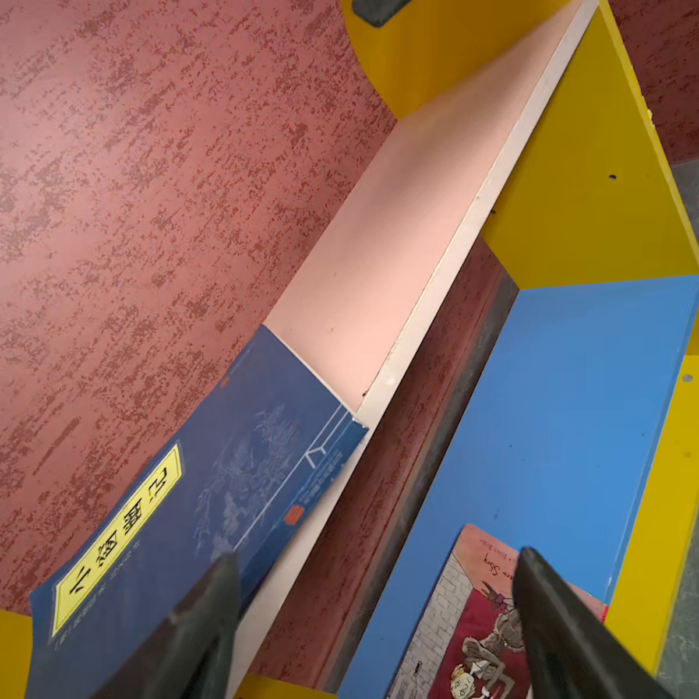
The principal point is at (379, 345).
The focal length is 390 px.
Estimate the navy book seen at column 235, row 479's position minus the fingertip point, component-wise along the camera axes x right, y forward, z up, in cm.
(-5.7, 6.6, 0.1)
Position of the yellow label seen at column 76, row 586 w.r.t. the fingertips, camera axes x right, y forward, z up, in cm.
(-15.1, 10.4, -6.2)
